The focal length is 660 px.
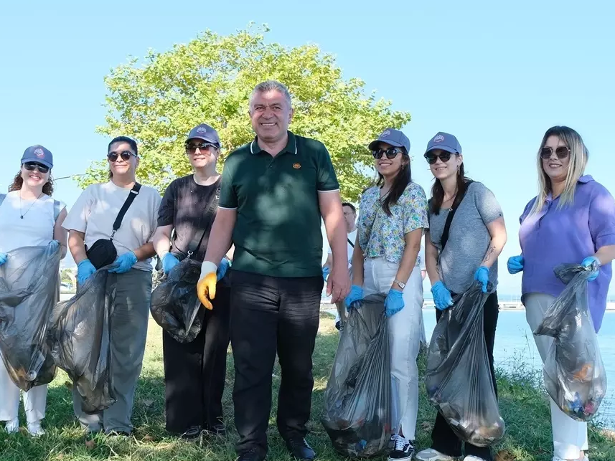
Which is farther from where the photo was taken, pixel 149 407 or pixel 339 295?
pixel 149 407

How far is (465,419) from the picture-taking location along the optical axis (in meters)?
3.44

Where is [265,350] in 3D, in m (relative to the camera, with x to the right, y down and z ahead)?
(-0.22, 0.64, 3.47)

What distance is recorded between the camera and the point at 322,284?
11.9 feet

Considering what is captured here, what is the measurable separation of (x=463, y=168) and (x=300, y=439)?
1.83 metres

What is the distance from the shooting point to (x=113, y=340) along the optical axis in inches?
164

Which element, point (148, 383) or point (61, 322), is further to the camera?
point (148, 383)

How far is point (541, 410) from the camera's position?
542 centimetres

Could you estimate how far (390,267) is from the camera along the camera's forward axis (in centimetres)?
373

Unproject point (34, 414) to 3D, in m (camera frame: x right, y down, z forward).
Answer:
(-1.71, 1.15, 4.14)

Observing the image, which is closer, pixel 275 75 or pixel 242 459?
pixel 242 459

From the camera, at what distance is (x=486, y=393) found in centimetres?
347

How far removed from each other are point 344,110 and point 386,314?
15.8 m

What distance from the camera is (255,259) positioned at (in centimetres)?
346

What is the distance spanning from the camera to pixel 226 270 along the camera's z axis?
4.05m

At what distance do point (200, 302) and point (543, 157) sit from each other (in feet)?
6.94

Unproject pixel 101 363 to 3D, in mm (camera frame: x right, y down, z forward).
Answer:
(-1214, 787, 3895)

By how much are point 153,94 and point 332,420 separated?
17.9m

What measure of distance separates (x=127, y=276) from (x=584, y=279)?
2.68 m

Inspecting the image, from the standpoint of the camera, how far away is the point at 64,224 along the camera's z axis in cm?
423

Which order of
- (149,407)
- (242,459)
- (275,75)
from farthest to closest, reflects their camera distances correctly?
(275,75) → (149,407) → (242,459)

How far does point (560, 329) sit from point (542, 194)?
79 centimetres

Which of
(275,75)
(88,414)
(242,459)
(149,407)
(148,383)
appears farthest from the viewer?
(275,75)
